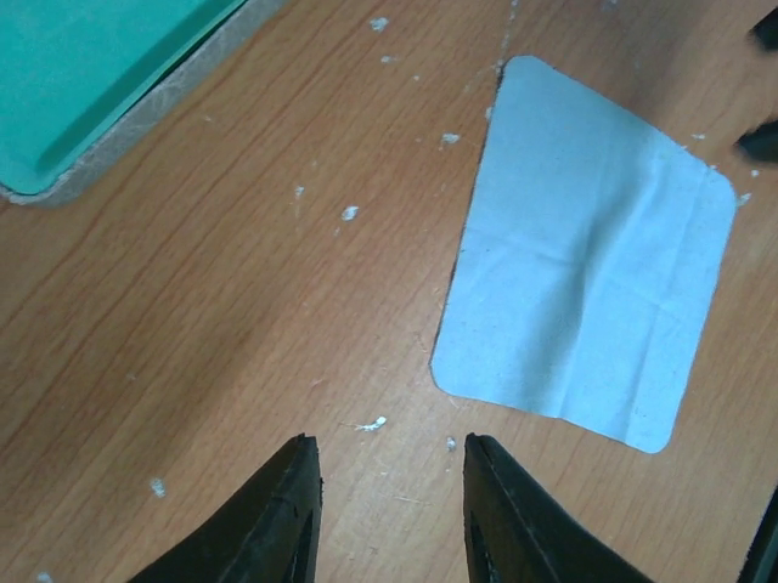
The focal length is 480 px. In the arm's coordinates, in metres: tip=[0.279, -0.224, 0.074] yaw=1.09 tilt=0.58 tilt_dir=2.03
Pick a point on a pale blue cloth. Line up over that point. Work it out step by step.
Pale blue cloth: pixel (598, 225)
Spot straight below the gripper: (319, 403)
Offset right in the image ≈ 0.118 m
Offset up in the image ≈ 0.065 m
Image right, in the arm's axes = (cos(yaw), sin(yaw)) = (cos(1.09), sin(1.09)) = (0.462, 0.887)
Image up, in the arm's axes = (-sin(yaw), cos(yaw)) = (-0.887, 0.462)
Move = offset right · image right + offset up · image up = 0.118 · (0.462, 0.887) + 0.065 · (-0.887, 0.462) = (-0.003, 0.135) m
New position = tip + move = (0.279, -0.224) + (-0.003, 0.135) = (0.276, -0.089) m
Distance to move = √((-0.003)² + 0.135²) = 0.135 m
Already lined up (within 0.02 m)? 0.135 ≥ 0.02, so no
